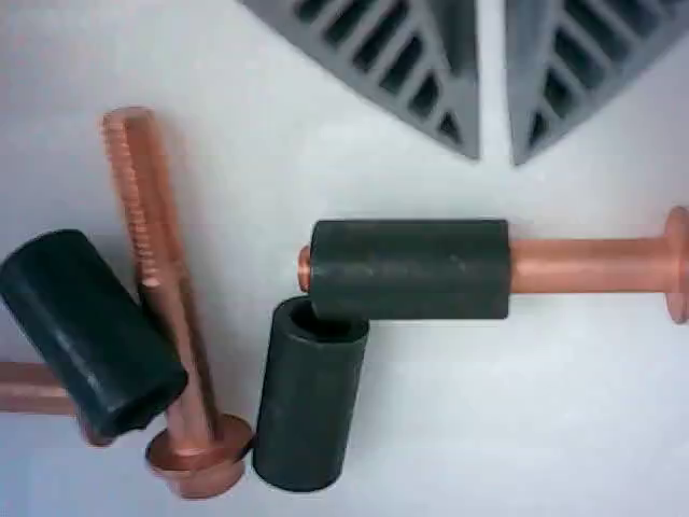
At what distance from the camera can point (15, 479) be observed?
15.0 centimetres

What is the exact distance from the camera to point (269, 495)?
0.490ft

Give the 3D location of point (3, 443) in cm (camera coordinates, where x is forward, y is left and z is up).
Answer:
(15.0, 10.6, -5.7)

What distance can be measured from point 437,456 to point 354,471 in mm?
26

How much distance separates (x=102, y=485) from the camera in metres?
0.15

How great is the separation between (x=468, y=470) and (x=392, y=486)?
2.4 centimetres

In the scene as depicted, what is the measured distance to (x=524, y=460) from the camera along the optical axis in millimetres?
149

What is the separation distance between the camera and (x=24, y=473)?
150mm

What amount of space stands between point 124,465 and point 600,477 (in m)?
0.15

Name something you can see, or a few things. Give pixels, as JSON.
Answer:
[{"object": "bare bolt", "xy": [163, 292]}, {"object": "loose sleeve", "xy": [307, 393]}]

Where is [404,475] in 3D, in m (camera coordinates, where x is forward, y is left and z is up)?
(0.149, -0.018, -0.066)

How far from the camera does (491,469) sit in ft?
0.49

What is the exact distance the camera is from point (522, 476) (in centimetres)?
14.9

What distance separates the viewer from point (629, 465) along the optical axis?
5.85 inches
